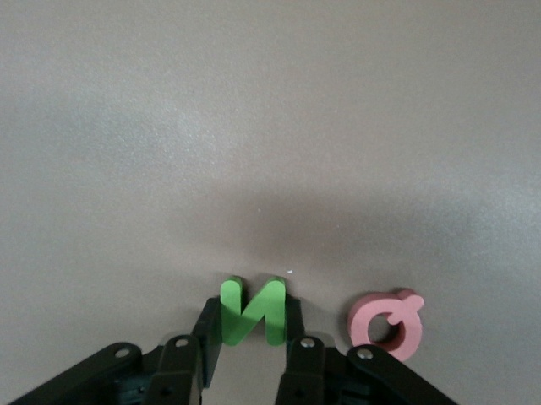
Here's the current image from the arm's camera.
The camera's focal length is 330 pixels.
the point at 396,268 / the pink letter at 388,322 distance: 0.027 metres.
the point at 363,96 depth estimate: 0.151 metres.
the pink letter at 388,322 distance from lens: 0.159 metres.
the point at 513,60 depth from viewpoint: 0.148 metres.
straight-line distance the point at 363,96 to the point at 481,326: 0.124 metres.
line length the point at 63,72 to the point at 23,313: 0.123 metres.
